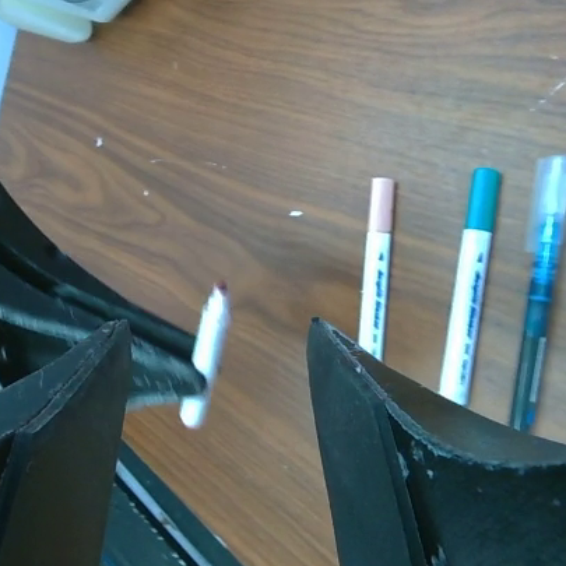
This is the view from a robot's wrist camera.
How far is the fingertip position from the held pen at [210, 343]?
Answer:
6.0 cm
